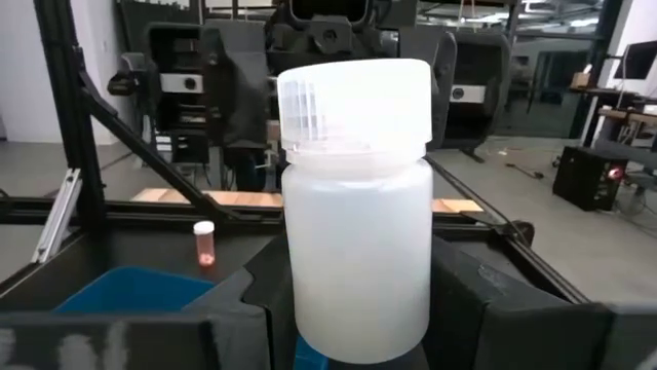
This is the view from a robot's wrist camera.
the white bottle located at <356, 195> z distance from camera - 69 millimeters
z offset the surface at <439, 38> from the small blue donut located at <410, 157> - not visible
